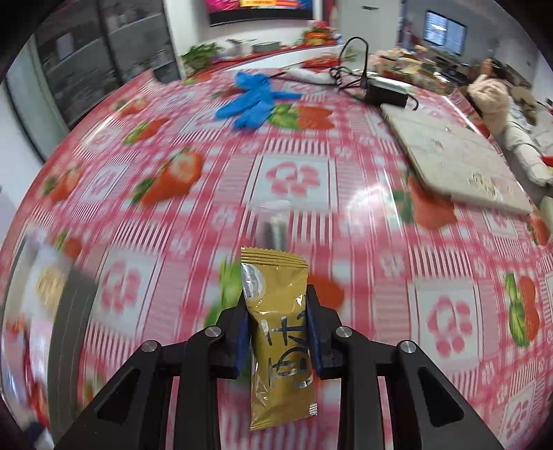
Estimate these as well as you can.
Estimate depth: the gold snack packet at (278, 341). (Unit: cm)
around 9.1 cm
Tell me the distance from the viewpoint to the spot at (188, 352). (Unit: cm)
around 6.3 cm
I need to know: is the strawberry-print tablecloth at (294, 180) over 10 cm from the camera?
yes
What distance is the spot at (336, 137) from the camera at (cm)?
around 21.3 cm
